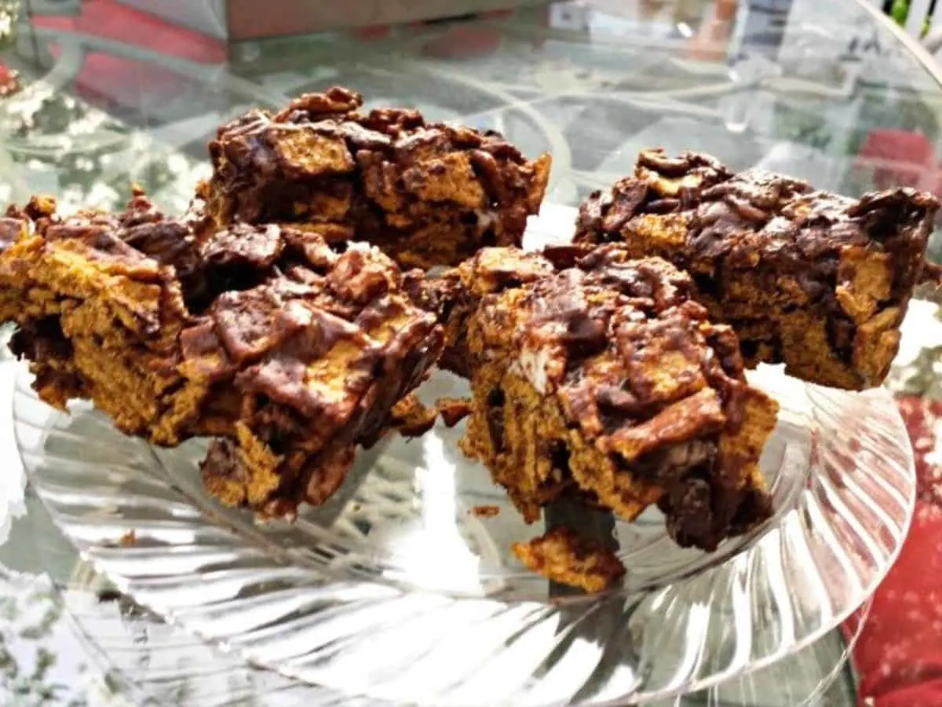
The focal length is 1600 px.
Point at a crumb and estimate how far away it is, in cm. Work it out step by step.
Location: (571, 560)
Edges: (513, 543), (623, 574)
Apparent size = √((623 − 513)² + (574 − 543)²) = 114 px
Actual size ≈ 1.9 cm
Depth = focal length × actual size / apparent size = 1600 × 1.9 / 114 = 26.7 cm
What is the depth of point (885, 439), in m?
0.304
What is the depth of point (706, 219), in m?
0.305
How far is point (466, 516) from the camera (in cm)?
28.1
